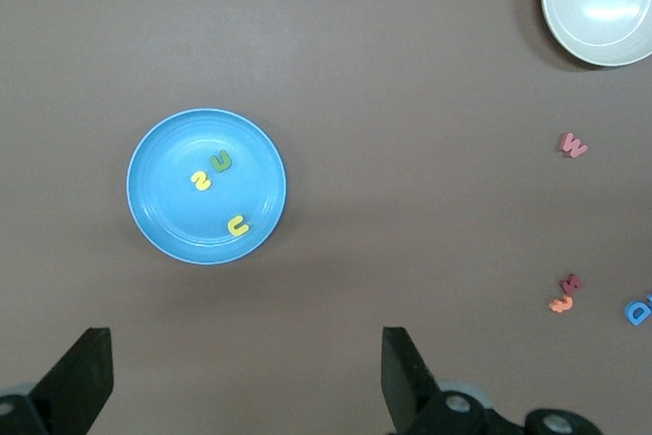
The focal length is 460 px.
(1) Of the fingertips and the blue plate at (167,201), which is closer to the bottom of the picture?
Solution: The fingertips.
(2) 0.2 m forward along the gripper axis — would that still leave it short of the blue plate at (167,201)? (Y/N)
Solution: Y.
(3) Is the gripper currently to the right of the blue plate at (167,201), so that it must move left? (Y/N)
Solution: Y.
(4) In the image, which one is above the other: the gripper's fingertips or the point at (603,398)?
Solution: The gripper's fingertips.
